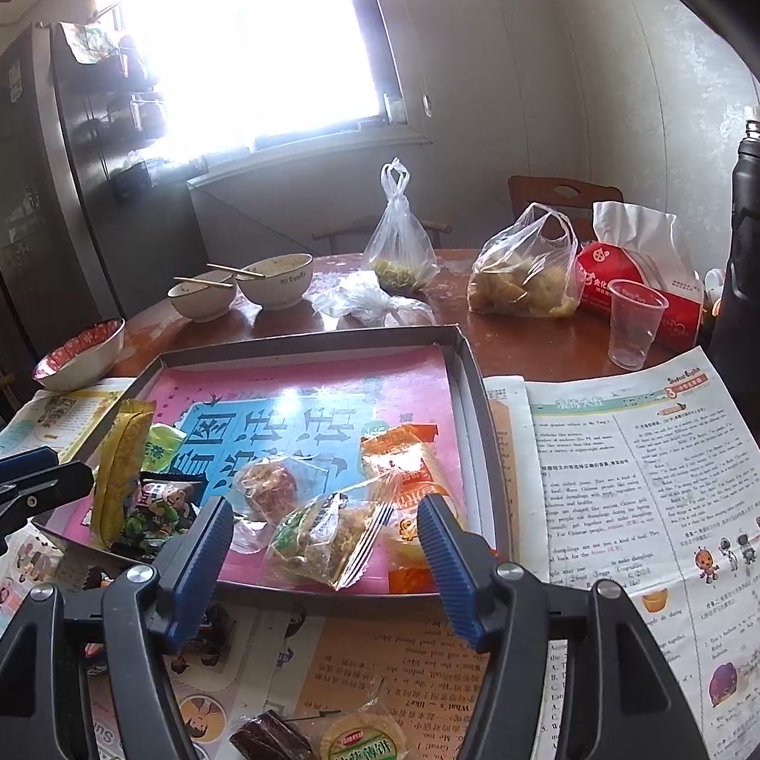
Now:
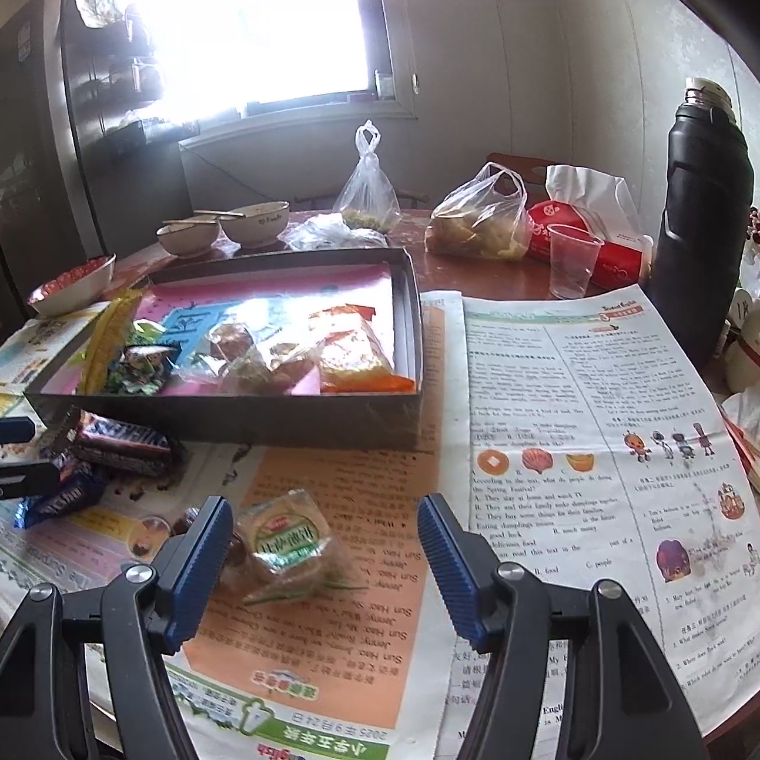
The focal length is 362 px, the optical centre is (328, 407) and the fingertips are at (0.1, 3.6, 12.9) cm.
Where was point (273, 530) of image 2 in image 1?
[347, 745]
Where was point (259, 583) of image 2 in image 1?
out of view
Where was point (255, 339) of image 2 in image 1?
[298, 483]
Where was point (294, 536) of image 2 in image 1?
[370, 750]
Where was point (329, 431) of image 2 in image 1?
[395, 611]
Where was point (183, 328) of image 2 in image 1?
[206, 436]
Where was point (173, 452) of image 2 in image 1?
[215, 627]
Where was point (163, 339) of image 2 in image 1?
[184, 450]
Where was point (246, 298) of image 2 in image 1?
[276, 392]
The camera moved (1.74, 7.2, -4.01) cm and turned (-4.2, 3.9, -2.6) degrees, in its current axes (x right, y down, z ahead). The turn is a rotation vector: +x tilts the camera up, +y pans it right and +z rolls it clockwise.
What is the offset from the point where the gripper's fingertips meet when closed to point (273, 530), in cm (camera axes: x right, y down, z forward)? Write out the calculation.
In image 1: (347, 745)
Lens distortion: too large to triangulate
Depth: about 14.2 cm
Right of the camera: about -2.3 cm
Down from the camera: about 5.1 cm
Offset = (right, down, depth) - fingertips = (-2.3, 5.1, 14.2) - (0.1, 3.6, 12.9) = (-2.4, 1.5, 1.3) cm
Between the fingers? maybe
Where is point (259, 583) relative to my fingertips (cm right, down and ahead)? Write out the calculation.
In image 1: out of view, so can't triangulate
Depth: about 13.1 cm
Right of the camera: about -2.7 cm
Down from the camera: about 7.0 cm
Offset = (right, down, depth) - fingertips = (-2.7, 7.0, 13.1) - (0.1, 3.6, 12.9) = (-2.8, 3.4, 0.2) cm
Between the fingers? no
